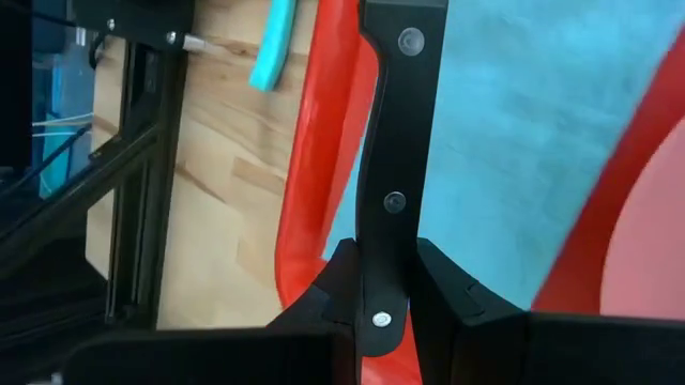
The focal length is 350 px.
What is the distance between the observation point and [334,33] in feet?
0.65

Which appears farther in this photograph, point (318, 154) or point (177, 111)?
point (177, 111)

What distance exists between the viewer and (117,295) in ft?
1.23

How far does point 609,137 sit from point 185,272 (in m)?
0.34

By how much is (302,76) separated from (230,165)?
0.327 feet

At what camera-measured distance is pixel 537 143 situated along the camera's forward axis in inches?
6.15

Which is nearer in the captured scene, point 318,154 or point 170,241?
point 318,154

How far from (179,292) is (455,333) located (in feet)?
1.14

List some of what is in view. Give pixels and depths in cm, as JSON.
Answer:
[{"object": "dark knife handle", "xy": [391, 159], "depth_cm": 8.7}]

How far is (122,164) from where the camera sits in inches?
11.59

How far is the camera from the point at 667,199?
12.7cm

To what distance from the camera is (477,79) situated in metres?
0.17

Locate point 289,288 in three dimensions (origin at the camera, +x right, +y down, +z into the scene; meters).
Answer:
(-0.037, 0.063, 0.229)

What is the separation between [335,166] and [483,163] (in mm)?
93

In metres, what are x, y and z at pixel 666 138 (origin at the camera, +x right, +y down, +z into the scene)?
(0.126, -0.022, 0.135)

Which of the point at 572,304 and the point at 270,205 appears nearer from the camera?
the point at 572,304

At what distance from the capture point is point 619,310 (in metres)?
0.14

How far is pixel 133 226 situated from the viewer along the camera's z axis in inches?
13.97
